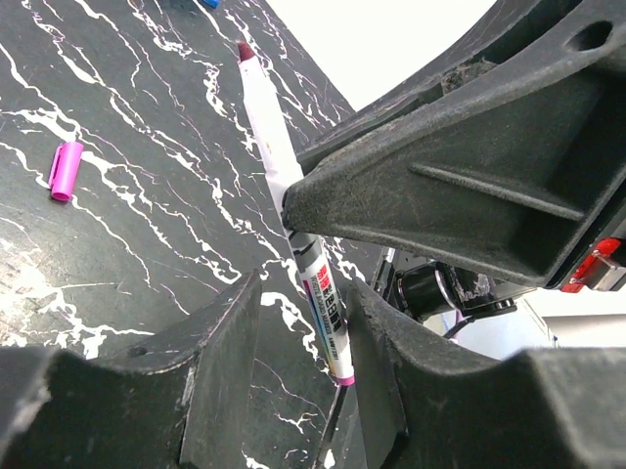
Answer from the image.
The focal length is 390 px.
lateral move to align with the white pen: Left 4 millimetres.
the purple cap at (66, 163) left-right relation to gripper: Left.
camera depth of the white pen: 99 millimetres.
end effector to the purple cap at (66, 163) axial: 114 millimetres.
